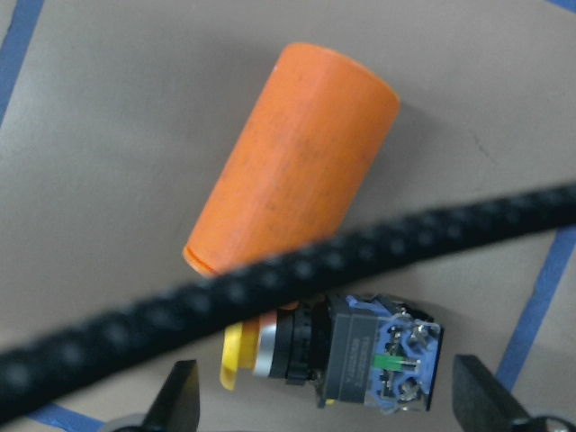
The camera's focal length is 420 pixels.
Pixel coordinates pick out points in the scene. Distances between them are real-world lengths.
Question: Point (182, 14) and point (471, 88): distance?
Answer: roughly 12.4 centimetres

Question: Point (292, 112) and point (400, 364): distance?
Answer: roughly 9.6 centimetres

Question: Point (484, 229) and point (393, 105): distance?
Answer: roughly 7.8 centimetres

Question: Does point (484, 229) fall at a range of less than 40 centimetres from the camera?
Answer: yes

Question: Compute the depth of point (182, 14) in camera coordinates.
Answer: The camera is 17.0 centimetres from point (182, 14).

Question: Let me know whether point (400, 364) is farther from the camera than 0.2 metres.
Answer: no

